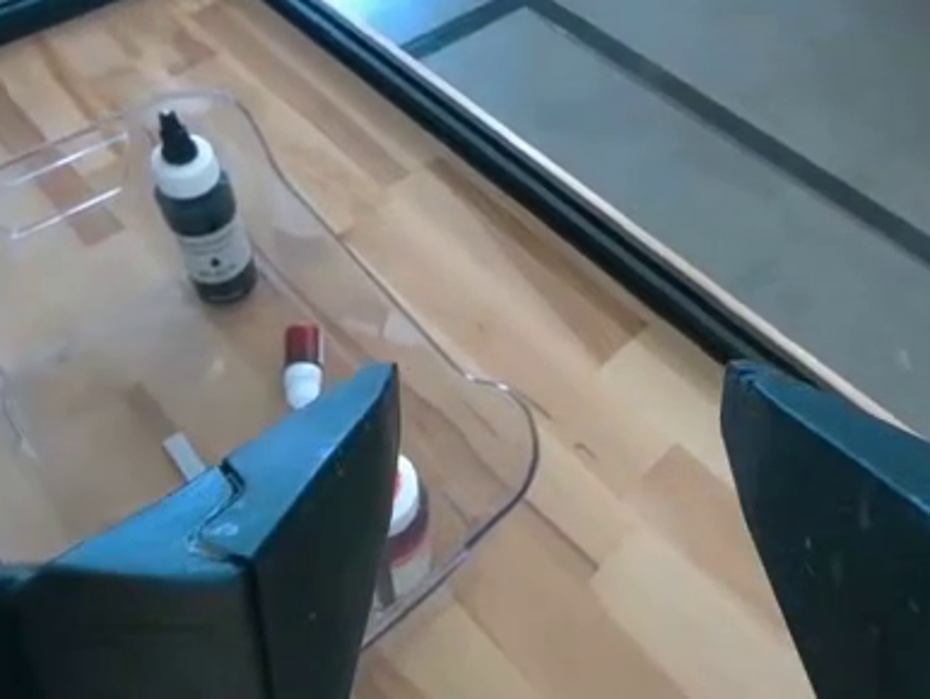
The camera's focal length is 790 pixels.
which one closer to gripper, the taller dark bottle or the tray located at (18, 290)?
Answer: The taller dark bottle is the closer one.
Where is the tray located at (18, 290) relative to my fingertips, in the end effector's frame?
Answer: The gripper should go 273 mm to the left, 99 mm down and 291 mm forward.
